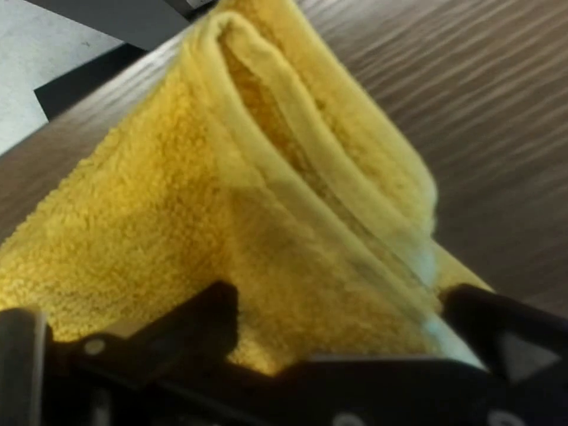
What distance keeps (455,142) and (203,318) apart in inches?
3.38

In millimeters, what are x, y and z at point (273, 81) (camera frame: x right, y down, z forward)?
(-3, -36, 119)

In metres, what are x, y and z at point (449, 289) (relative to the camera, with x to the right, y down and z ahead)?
(0.048, 0.023, 0.132)

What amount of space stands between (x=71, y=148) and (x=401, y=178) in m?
0.099

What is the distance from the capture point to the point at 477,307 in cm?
12.3

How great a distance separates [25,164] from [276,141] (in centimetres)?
7.9

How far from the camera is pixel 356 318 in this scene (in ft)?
0.429

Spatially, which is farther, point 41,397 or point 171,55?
point 171,55

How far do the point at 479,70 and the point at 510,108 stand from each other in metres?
0.014

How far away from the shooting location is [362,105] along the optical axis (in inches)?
4.83

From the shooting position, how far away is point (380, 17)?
120 millimetres

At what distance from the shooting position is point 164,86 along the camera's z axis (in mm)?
120

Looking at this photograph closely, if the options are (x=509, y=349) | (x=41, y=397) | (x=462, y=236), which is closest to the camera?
(x=41, y=397)

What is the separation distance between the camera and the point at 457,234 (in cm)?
13.5

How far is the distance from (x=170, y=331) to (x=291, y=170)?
0.176 feet

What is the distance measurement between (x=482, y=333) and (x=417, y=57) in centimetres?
7.8

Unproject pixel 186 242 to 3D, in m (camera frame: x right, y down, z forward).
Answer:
(-0.029, 0.009, 0.129)

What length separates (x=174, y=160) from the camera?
123 millimetres

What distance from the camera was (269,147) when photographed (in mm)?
121

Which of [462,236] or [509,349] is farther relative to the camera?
[462,236]

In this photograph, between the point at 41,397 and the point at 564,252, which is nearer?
the point at 41,397

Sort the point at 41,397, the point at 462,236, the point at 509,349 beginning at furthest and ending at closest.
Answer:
the point at 462,236 → the point at 509,349 → the point at 41,397

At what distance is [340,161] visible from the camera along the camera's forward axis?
0.404 feet
